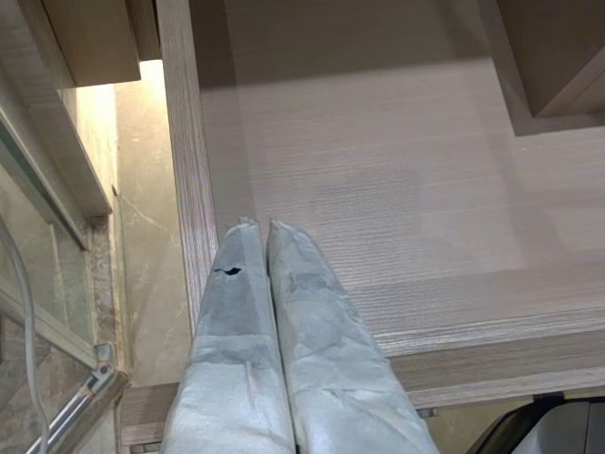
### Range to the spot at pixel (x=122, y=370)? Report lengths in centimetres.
Somewhere near 56.9 centimetres.

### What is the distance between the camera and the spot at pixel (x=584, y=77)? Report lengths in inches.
Somewhere near 17.0 inches.

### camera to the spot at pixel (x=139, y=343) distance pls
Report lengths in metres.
I'd say 0.618 metres.

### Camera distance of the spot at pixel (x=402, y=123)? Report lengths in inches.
The depth is 18.3 inches.

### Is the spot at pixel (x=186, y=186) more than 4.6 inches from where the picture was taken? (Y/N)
Y

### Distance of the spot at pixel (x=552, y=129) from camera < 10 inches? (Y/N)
N

